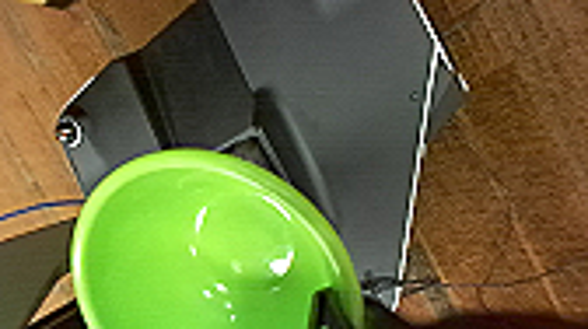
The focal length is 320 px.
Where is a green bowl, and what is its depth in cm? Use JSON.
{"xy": [211, 250], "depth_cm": 15.7}
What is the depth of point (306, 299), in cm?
13.8
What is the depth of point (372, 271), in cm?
41.0
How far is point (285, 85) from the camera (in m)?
0.421
